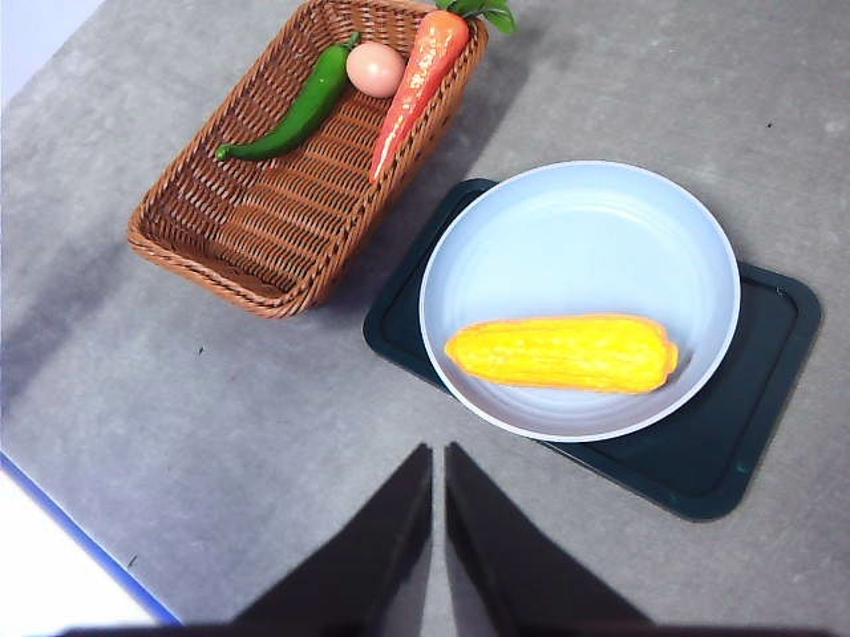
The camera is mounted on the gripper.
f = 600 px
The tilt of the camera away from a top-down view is 31 deg.
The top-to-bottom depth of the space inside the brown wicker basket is 0.054 m.
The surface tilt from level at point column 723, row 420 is 1 deg.
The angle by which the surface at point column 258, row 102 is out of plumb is 20 deg.
